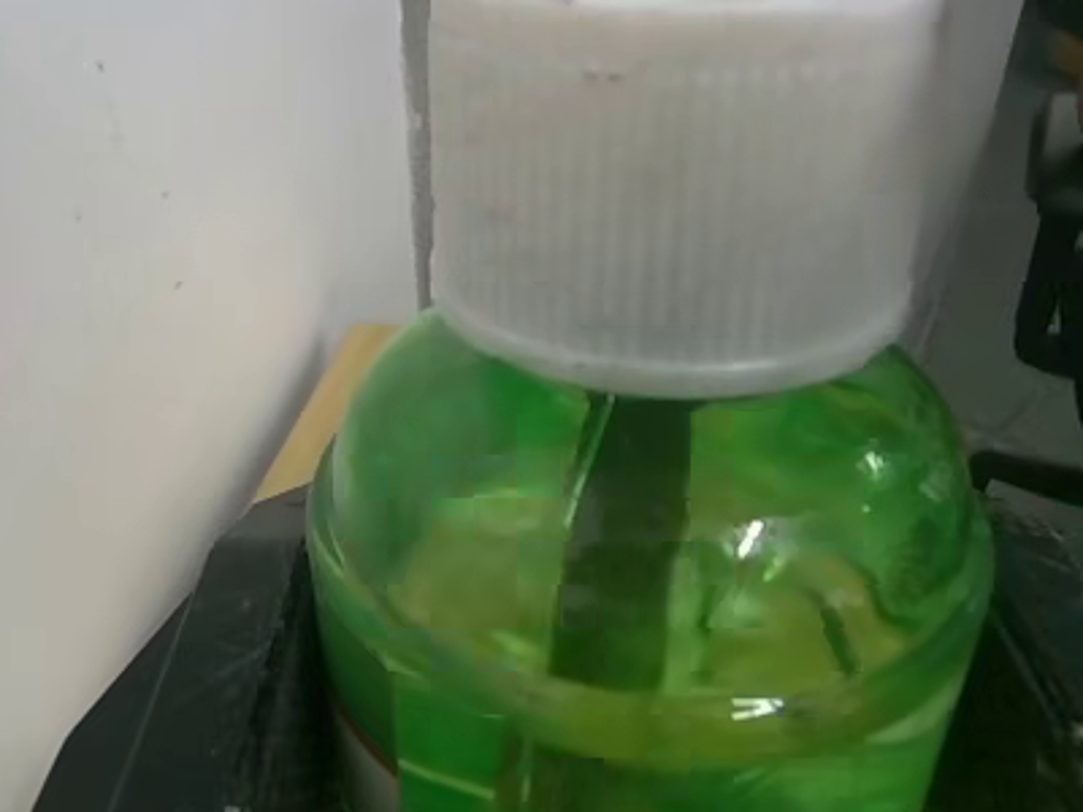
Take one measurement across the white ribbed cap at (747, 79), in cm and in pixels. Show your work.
Real size ≈ 2.6 cm
Edges: (431, 79), (927, 79)
Size in pixels = 927 - 431 = 496 px
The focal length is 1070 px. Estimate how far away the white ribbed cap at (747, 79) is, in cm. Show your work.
Distance = focal length * real size / size in pixels = 1070 * 2.6 / 496 = 5.6 cm
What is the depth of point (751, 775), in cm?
6.1
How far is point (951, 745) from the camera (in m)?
0.07
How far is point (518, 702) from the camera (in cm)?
6.1
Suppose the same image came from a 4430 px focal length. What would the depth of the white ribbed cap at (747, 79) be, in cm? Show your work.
Distance = focal length * real size / size in pixels = 4430 * 2.6 / 496 = 23.2 cm
